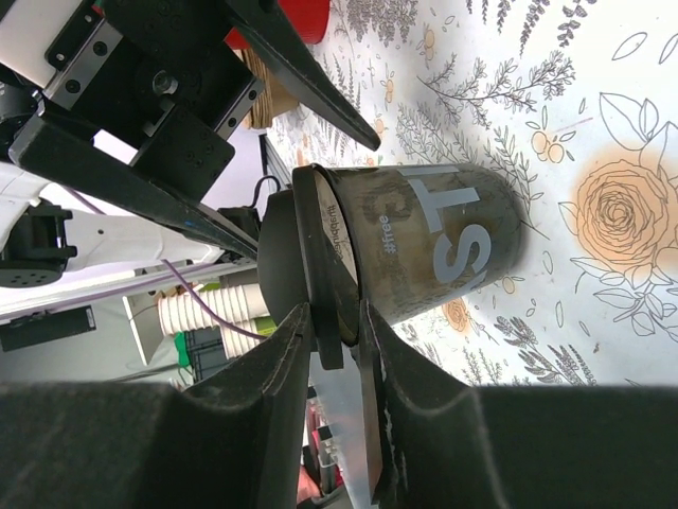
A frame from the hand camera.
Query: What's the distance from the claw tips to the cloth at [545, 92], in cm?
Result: 12.8
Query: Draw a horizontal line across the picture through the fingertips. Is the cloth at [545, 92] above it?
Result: yes
